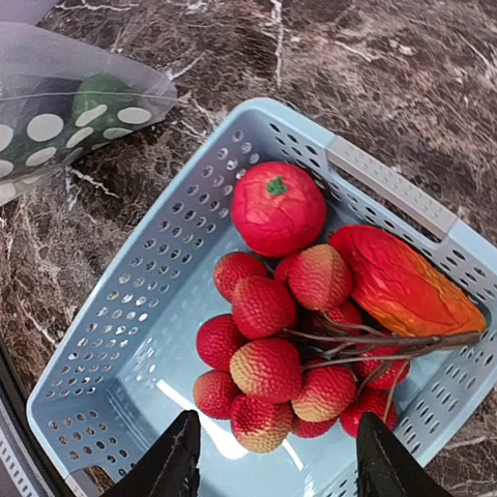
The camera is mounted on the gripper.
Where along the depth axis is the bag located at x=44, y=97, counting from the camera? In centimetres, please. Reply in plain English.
I'd estimate 20.0 centimeters.
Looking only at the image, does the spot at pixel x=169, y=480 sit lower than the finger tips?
Yes.
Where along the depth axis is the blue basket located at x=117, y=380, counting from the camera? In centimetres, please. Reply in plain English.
I'd estimate 28.1 centimeters.
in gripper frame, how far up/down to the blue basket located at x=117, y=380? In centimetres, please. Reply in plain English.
Move 14.0 centimeters down.
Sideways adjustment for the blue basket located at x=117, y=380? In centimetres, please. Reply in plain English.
About 14.4 centimeters left, I think.
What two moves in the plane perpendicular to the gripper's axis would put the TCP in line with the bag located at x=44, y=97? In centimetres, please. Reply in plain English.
It's 16.8 centimeters left and 9.9 centimeters up.
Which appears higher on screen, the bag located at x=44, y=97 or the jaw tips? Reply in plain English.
In the image, the bag located at x=44, y=97 appears higher than the jaw tips.
